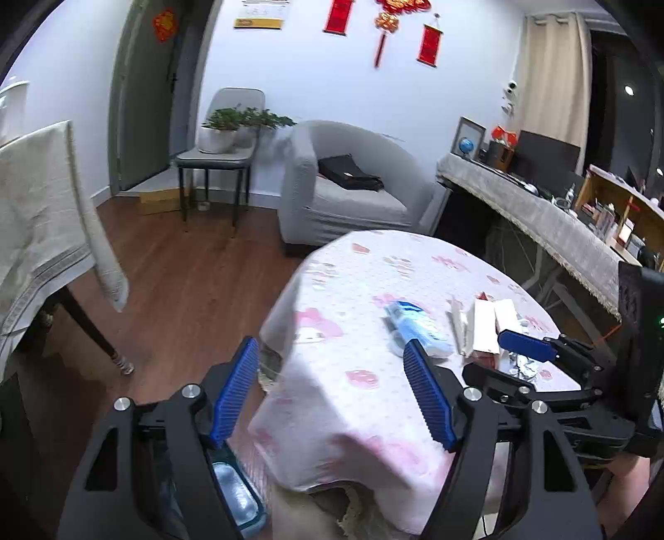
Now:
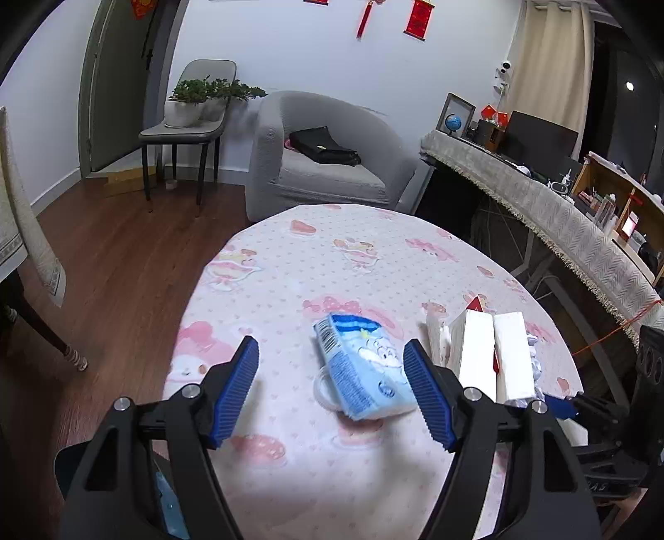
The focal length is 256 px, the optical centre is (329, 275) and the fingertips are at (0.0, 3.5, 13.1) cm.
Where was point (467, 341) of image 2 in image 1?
[476, 320]
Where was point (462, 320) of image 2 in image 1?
[472, 306]
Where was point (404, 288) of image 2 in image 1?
[434, 289]
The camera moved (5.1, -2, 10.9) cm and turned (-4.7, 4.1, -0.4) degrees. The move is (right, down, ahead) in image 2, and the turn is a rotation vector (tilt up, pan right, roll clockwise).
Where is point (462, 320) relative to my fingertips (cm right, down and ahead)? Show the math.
Match in image 1: (472, 306)
Lens distortion: large, but it has little effect on this depth
With the camera's turn undone = (472, 306) rotated by (4.7, -4.1, 0.4) degrees = (448, 285)
Disparity in y = 285 - 320 = -35 px
Pixels from centre = 285 - 275 = 10 px
Depth = (focal length * move down - pixels from centre * move ahead) / disparity = (256 * (-2) - 10 * 10.9) / (-35) = (-512 - 109) / (-35) = -621 / (-35) = 17.7 cm
Right of the camera ≈ 10.3 cm
Down from the camera ≈ 3.5 cm
Offset = (right, down, depth) - fingertips = (10.3, 3.5, 17.7) - (0.0, 3.5, 13.1) = (10.3, 0.0, 4.6) cm
Would closing now pinch that exact spot? no
